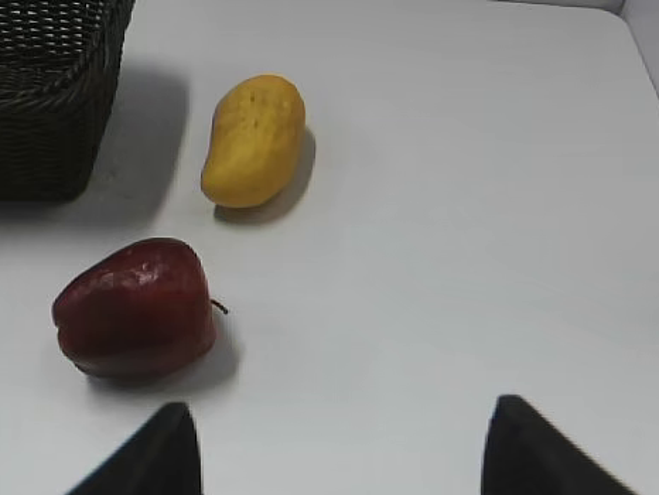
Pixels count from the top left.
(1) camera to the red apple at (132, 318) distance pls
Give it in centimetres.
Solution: 33.7
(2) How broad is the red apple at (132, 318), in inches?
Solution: 3.0
